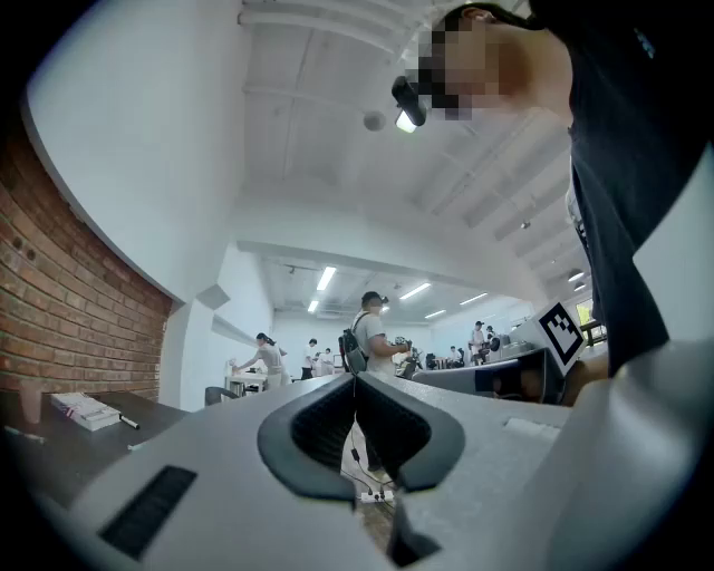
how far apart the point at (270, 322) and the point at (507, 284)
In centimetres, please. 619.6
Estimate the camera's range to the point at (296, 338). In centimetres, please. 484.9
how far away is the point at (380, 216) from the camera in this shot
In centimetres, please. 224.8
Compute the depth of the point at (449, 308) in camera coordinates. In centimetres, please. 504.5
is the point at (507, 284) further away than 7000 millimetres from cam No
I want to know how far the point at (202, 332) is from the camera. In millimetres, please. 1143
